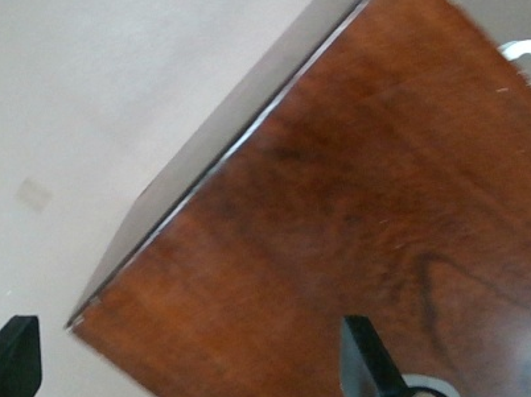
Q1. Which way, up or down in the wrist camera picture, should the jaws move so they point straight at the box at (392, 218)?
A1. up

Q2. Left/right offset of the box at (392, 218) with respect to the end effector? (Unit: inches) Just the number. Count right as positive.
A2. 3.8

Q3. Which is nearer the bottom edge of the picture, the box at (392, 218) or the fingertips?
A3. the fingertips

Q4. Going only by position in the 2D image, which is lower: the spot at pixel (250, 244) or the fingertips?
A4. the fingertips

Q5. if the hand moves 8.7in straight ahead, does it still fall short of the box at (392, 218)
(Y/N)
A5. N

